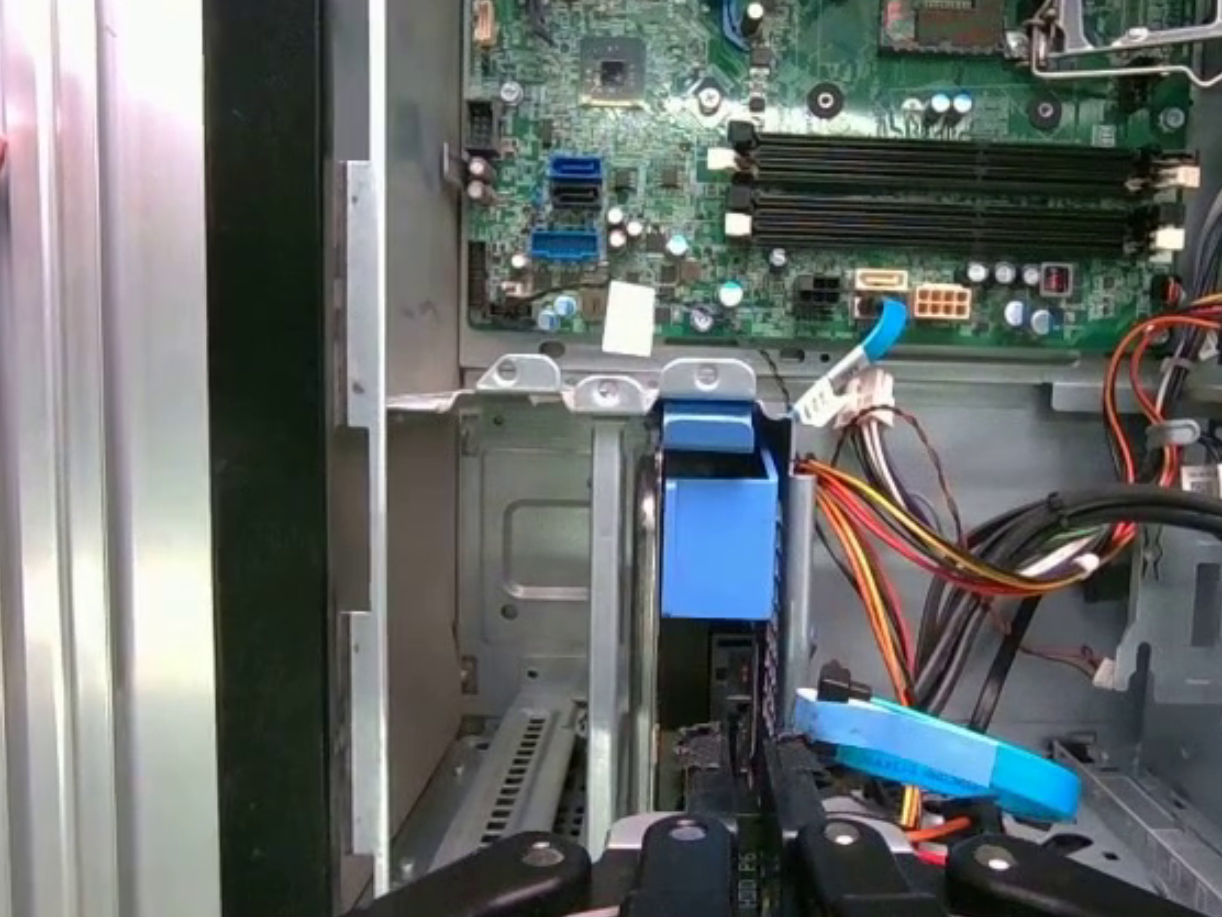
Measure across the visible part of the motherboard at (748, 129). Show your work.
Physical size ≈ 24.5 cm
Opposite edges: (465, 127), (1183, 133)
Size in the image = sqrt((1183 - 465)^2 + (133 - 127)^2) = 718 px
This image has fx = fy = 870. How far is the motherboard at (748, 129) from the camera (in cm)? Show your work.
Depth = focal length * physical size / size in the image = 870 * 24.5 / 718 = 29.7 cm
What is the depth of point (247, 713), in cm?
14.6
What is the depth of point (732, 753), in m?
0.168
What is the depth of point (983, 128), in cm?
29.7
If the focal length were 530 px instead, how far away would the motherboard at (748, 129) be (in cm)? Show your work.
Depth = focal length * physical size / size in the image = 530 * 24.5 / 718 = 18.1 cm
